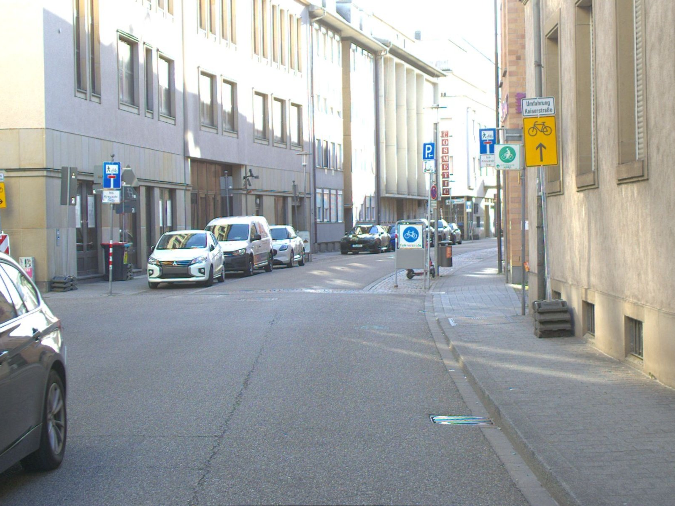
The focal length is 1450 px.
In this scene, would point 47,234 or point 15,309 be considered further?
point 47,234

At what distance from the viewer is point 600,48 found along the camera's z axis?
57.1 feet

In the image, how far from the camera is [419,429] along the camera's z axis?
11367mm

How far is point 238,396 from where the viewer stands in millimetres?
13165

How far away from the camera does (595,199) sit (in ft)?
57.9

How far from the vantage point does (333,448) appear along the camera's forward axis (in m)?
10.2

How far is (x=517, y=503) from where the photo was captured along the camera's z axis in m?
8.29

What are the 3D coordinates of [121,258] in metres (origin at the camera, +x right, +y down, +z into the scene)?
(-5.08, 0.13, 33.94)

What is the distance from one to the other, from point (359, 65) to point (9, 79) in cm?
4507

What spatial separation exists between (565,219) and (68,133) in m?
18.9

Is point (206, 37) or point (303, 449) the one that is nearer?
point (303, 449)

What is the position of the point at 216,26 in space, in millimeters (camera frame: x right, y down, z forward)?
(-4439, -8233, 52747)

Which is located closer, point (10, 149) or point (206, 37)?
point (10, 149)

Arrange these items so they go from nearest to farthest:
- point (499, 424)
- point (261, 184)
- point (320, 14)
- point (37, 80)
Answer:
1. point (499, 424)
2. point (37, 80)
3. point (261, 184)
4. point (320, 14)

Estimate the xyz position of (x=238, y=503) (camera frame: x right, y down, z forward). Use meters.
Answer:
(-0.56, 1.41, 8.17)

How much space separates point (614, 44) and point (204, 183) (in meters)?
36.4

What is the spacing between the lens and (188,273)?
36.9 meters

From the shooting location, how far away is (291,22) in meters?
64.0

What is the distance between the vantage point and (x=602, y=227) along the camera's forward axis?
1668 centimetres

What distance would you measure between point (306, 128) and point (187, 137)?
1858 cm

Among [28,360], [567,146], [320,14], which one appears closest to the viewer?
[28,360]

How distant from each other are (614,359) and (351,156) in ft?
197

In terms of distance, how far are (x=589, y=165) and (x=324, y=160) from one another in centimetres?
5211
